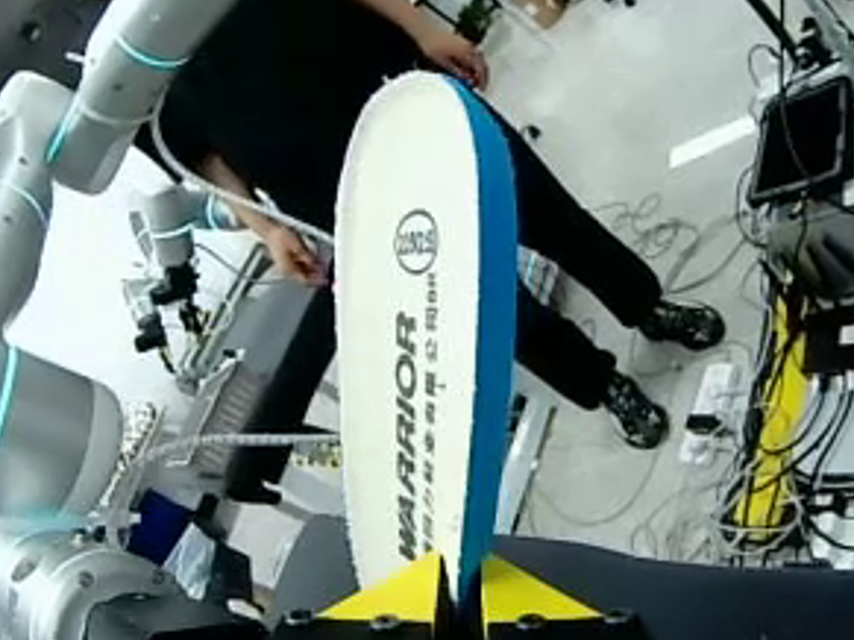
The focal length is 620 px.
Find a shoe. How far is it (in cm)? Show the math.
Location: (638, 415)
Endpoints: (608, 388), (662, 442)
Size in the image = √((662 - 608)² + (442 - 388)²) = 76 px
True size ≈ 17.9 cm
Depth = focal length · true size / size in the image = 620 · 17.9 / 76 = 146.0 cm
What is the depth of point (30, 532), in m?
0.296
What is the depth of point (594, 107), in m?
2.630
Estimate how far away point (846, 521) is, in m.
0.839
